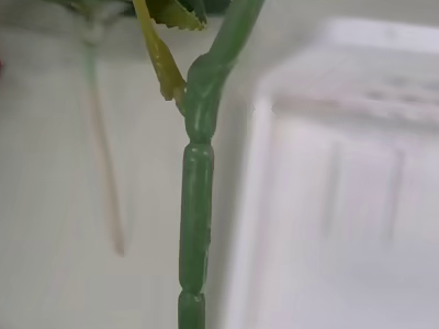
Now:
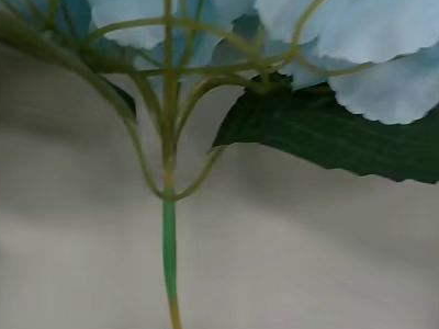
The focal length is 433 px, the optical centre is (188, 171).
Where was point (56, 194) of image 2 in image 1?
[68, 69]
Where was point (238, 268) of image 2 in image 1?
[147, 99]
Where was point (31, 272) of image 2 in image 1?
[57, 104]
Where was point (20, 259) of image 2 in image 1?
[53, 98]
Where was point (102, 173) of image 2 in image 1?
[88, 59]
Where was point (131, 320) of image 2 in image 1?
[100, 125]
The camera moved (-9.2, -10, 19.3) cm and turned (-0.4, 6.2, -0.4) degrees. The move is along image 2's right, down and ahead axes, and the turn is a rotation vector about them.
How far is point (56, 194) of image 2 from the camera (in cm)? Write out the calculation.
In image 1: (68, 69)
Lens distortion: small
With the camera's turn undone = (68, 69) rotated by (0.4, -6.2, 0.4) degrees = (16, 61)
Shift in y = 61 - 194 = -133 px
Pixels from centre = 61 - 171 = -110 px
Depth = (focal length * move down - pixels from centre * move ahead) / shift = (433 * (-10) - (-110) * 19.3) / (-133) = (-4330 - (-2123)) / (-133) = -2207 / (-133) = 16.6 cm
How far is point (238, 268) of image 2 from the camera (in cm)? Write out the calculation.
In image 1: (147, 99)
Lens distortion: small
With the camera's turn undone = (147, 99) rotated by (0.4, -6.2, 0.4) degrees = (99, 94)
Shift in y = 94 - 268 = -174 px
Pixels from centre = 94 - 171 = -77 px
Depth = (focal length * move down - pixels from centre * move ahead) / shift = (433 * (-10) - (-77) * 19.3) / (-174) = (-4330 - (-1486.1)) / (-174) = -2843.9 / (-174) = 16.3 cm
